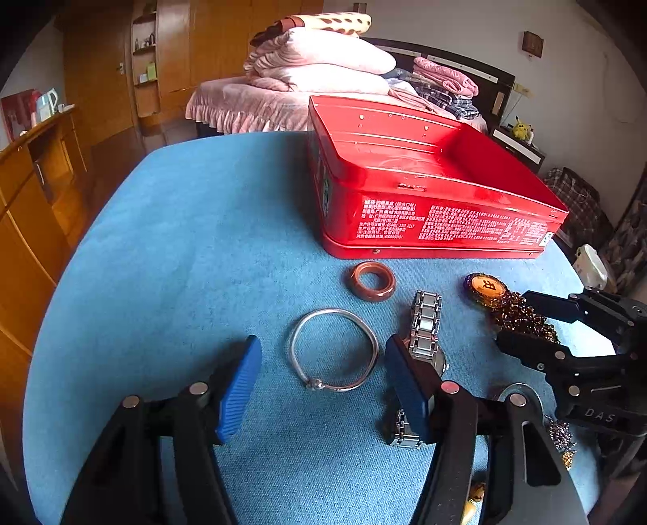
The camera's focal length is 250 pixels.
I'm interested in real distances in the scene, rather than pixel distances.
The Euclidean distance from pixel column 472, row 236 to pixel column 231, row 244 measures 18 cm.
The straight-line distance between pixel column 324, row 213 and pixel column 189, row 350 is 12 cm.
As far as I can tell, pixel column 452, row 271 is 17 cm from the camera.
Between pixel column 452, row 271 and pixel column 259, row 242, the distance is 14 cm.
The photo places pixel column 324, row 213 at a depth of 16 cm.
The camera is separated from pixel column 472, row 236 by 16 cm.
